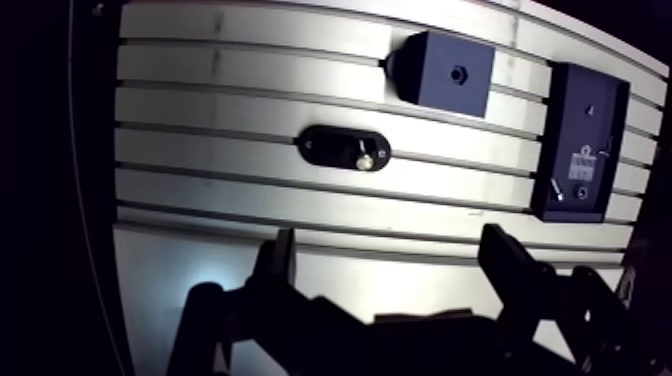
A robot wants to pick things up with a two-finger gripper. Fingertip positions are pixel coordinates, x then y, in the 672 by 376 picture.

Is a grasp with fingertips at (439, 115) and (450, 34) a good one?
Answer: Yes

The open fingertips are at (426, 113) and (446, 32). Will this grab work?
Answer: Yes

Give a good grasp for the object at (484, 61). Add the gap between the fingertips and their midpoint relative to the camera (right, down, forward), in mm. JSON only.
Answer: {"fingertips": [[430, 114], [442, 31]], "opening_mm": 90, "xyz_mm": [120, -123, 372]}

